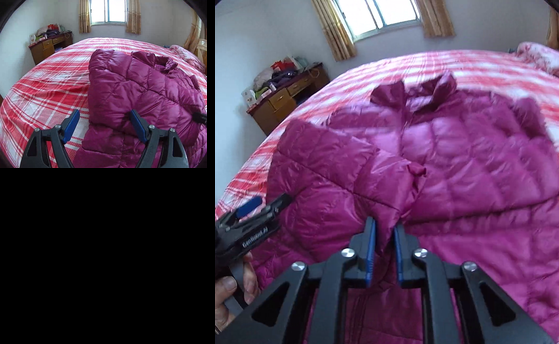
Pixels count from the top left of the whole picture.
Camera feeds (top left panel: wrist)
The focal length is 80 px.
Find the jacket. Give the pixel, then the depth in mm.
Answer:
[136,90], 114 mm

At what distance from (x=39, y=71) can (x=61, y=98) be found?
10.66 inches

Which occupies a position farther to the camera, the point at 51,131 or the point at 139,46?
the point at 139,46

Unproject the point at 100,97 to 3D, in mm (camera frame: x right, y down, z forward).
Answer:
(-5, 12, 111)

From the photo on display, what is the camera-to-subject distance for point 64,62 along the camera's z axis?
14.03 inches

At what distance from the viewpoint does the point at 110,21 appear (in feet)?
4.816

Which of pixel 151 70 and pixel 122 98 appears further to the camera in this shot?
pixel 151 70

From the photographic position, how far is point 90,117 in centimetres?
11.7

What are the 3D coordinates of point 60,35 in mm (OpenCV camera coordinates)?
(-1062, -1298, 1381)

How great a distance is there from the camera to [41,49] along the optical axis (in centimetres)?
105.7

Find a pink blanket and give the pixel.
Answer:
(187, 58)

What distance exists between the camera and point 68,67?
31.4cm

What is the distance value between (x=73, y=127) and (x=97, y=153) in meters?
0.046

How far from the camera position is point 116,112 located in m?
0.102

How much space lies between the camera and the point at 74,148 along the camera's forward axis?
0.322ft

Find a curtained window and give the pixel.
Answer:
[110,11]

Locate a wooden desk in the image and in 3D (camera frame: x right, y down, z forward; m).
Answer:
(50, 47), at (-1.125, -0.866, 1.223)

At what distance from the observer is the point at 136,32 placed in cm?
139.2

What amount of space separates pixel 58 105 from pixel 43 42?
1.647m

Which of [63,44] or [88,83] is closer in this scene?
[88,83]

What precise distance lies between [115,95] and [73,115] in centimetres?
6.3

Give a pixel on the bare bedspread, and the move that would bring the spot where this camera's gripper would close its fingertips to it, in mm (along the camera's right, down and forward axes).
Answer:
(45, 90), offset (-183, -30, 68)
